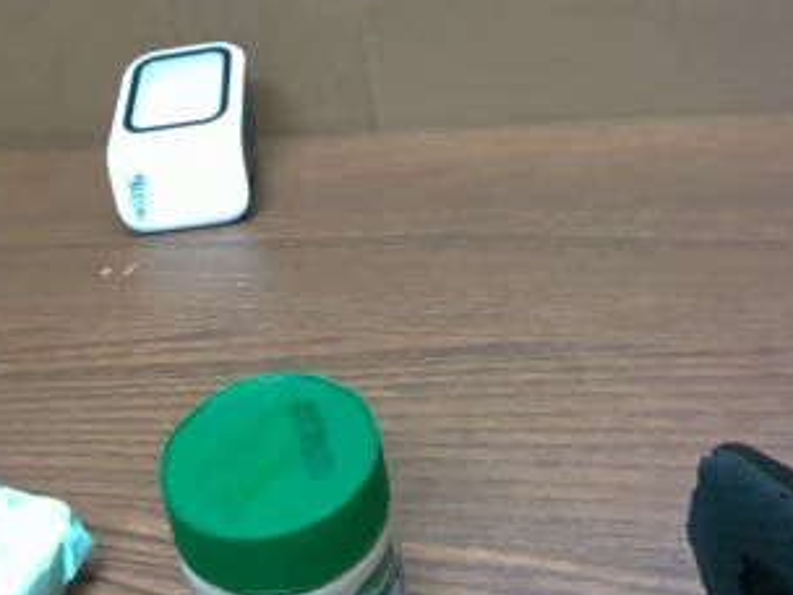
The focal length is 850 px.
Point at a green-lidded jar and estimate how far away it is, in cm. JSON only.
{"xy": [275, 463], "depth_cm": 24.1}
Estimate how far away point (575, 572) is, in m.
0.284
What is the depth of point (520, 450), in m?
0.337
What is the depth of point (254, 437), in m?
0.251
